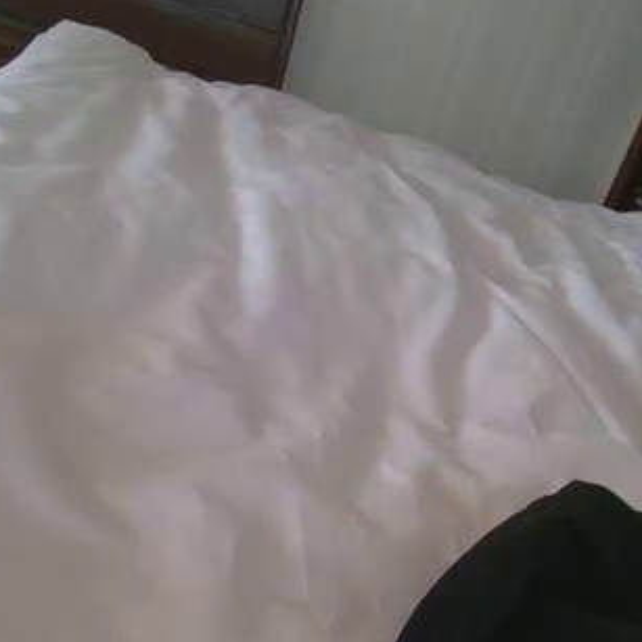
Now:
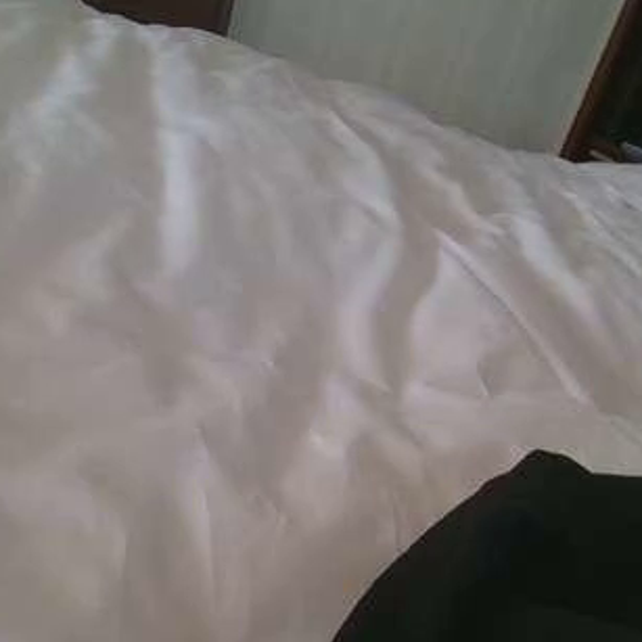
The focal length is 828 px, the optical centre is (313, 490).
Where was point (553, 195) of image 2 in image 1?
[598, 246]
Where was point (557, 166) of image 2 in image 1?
[602, 215]
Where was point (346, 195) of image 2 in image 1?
[404, 248]
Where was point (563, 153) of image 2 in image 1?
[608, 202]
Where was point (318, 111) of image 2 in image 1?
[375, 166]
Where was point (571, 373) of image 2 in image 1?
[614, 416]
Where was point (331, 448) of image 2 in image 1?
[399, 479]
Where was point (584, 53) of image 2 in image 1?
[630, 103]
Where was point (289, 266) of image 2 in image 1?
[355, 314]
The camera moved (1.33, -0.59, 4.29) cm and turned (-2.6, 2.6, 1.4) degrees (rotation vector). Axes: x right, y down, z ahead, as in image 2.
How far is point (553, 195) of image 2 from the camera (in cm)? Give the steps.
Match in image 1: (598, 246)
Lens distortion: small
With the camera's turn undone = (598, 246) rotated by (2.6, -2.6, -1.4) degrees = (554, 202)
Shift in y = 202 − 195 = 7 px, too small to triangulate
Depth ≈ 107.1 cm
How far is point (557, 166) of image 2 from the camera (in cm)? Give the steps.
Match in image 1: (602, 215)
Lens distortion: small
With the camera's turn undone = (602, 215) rotated by (2.6, -2.6, -1.4) degrees = (558, 170)
Shift in y = 170 − 166 = 4 px, too small to triangulate
Depth ≈ 142.0 cm
